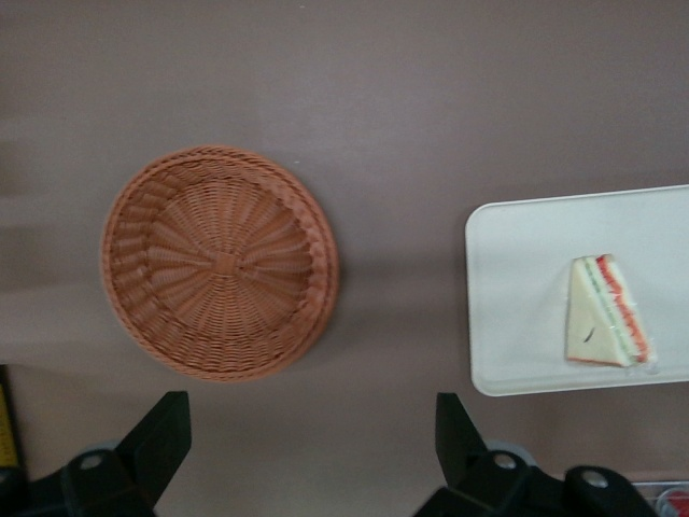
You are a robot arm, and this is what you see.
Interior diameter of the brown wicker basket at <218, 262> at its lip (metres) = 0.27
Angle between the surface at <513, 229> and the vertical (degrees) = 90
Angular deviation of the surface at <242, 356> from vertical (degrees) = 40
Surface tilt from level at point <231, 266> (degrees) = 1
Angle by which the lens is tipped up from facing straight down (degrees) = 10
